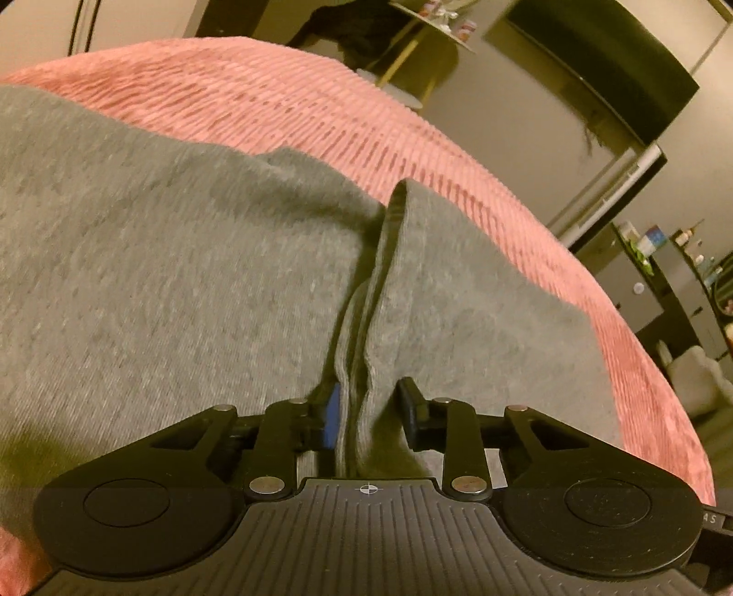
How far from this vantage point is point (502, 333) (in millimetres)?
202

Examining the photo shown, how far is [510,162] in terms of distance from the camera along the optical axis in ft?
5.248

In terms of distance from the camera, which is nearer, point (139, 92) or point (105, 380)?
point (105, 380)

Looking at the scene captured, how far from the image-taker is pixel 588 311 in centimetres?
42.7

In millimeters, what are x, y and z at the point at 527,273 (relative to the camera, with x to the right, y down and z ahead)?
(179, -35, 360)

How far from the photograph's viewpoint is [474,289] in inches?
7.94

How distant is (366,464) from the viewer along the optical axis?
0.120 meters

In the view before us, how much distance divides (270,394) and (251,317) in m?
0.035

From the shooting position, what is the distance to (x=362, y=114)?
1.281ft

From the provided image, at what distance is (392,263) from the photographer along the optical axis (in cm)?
16.7

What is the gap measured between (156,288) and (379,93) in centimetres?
51.1

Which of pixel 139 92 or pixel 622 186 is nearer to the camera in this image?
pixel 139 92

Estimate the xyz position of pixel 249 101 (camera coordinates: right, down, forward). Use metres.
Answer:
(-0.120, -0.201, 0.283)

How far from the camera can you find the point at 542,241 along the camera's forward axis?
1.537ft

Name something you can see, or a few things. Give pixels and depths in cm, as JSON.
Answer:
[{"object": "pink ribbed bedspread", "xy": [284, 106], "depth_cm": 30.8}]

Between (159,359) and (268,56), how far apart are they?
0.467 meters

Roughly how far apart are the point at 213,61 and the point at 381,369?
0.406 metres

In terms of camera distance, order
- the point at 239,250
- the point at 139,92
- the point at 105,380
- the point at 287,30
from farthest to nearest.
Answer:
the point at 287,30, the point at 139,92, the point at 239,250, the point at 105,380
